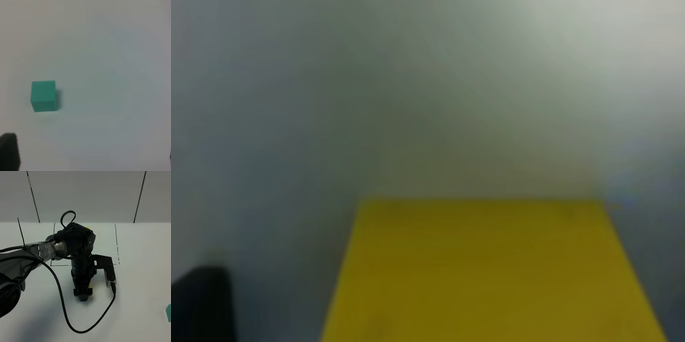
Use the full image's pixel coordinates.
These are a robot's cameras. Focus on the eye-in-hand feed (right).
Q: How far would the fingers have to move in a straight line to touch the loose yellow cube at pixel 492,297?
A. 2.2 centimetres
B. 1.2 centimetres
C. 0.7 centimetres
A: A. 2.2 centimetres
